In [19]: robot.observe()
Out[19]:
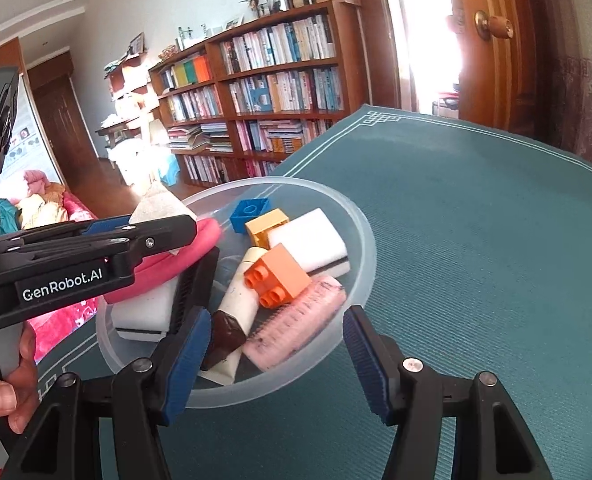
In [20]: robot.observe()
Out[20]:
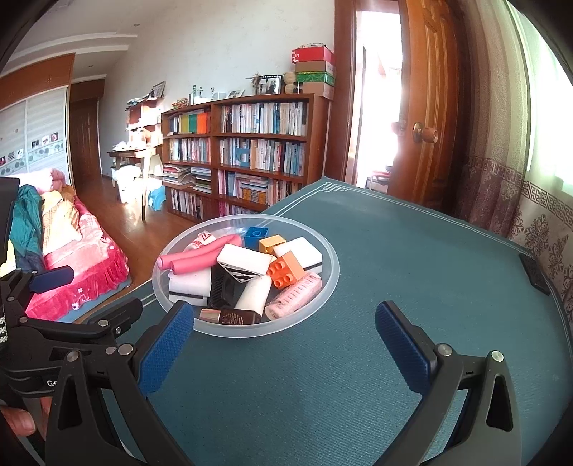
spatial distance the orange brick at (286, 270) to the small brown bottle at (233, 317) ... 7.8 cm.
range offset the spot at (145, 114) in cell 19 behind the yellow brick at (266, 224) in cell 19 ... 173.5 cm.
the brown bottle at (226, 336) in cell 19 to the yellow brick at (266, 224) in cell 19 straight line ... 8.8 cm.
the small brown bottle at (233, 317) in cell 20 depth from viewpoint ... 18.4 cm.
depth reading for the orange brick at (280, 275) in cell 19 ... 15.2 cm.
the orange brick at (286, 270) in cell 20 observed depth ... 23.4 cm.
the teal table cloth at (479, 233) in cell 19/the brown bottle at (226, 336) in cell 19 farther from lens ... The teal table cloth.
